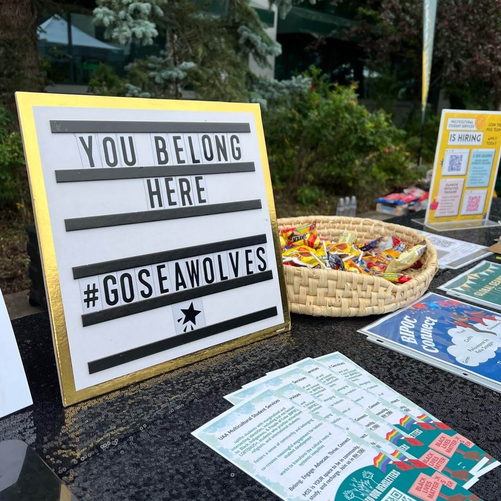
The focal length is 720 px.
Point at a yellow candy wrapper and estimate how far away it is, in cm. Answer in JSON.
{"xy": [407, 258], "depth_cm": 128.9}
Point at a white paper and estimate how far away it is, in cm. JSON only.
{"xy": [456, 251], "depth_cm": 156.9}
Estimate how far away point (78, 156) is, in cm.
96.6
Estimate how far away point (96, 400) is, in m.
0.96
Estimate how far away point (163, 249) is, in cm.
101.9
